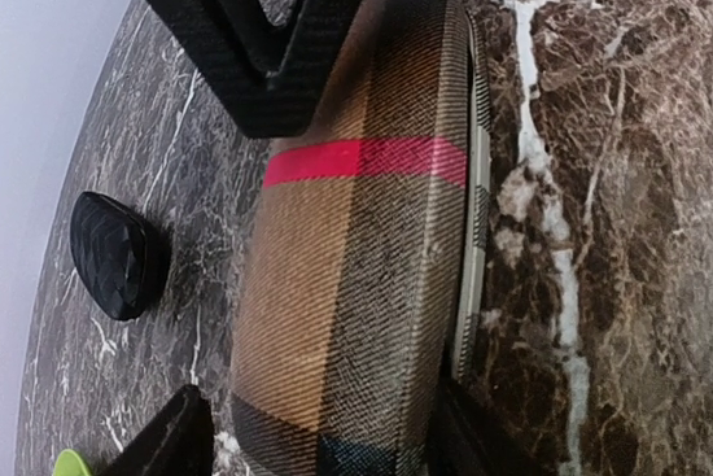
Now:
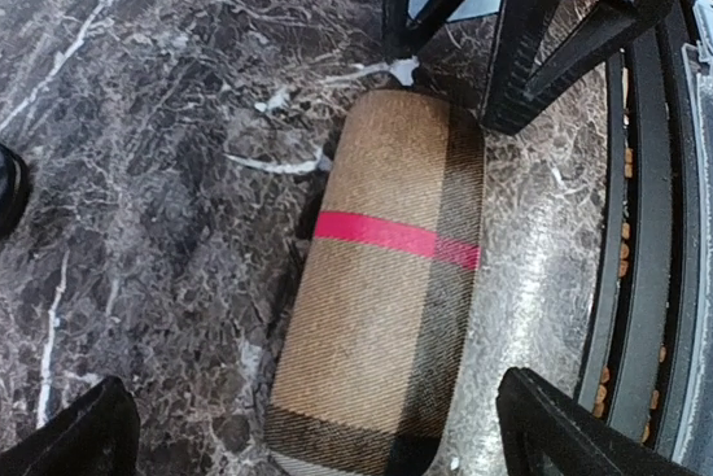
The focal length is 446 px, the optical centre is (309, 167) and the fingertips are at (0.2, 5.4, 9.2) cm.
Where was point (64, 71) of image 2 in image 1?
[183, 128]
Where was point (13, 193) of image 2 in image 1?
[143, 263]
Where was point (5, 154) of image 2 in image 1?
[132, 228]
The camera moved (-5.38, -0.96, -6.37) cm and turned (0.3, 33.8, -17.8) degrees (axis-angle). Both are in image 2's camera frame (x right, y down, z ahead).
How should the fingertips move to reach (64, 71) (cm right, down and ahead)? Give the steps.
In image 1: (183, 128)
Lens distortion: too large to triangulate
Estimated depth: about 26.0 cm
Right of the camera: about -16.3 cm
Down from the camera: about -6.3 cm
Offset = (right, down, depth) - fingertips = (-16.3, -6.3, 26.0) - (0.2, 5.4, 9.2) = (-16.5, -11.7, 16.8) cm
Would closing now pinch that exact spot? no
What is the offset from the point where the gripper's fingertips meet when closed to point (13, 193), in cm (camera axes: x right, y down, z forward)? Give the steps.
In image 1: (143, 263)
Lens distortion: too large to triangulate
Estimated depth: about 19.7 cm
Right of the camera: about -15.4 cm
Down from the camera: about 1.4 cm
Offset = (right, down, depth) - fingertips = (-15.4, 1.4, 19.7) - (0.2, 5.4, 9.2) = (-15.6, -4.0, 10.5) cm
Would closing now pinch that exact spot? no
